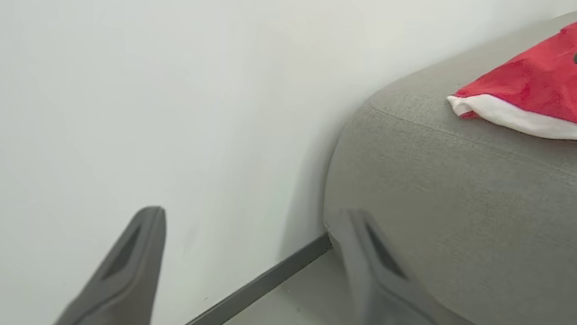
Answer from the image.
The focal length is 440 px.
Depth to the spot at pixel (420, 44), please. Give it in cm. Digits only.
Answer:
76.3
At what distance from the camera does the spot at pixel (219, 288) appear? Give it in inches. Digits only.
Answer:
25.1
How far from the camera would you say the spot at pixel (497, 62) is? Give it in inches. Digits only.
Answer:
27.1
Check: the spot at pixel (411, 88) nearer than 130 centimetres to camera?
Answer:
Yes.
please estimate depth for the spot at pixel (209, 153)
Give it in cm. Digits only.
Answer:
52.0
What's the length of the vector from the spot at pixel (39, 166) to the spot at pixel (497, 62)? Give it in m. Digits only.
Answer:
0.644
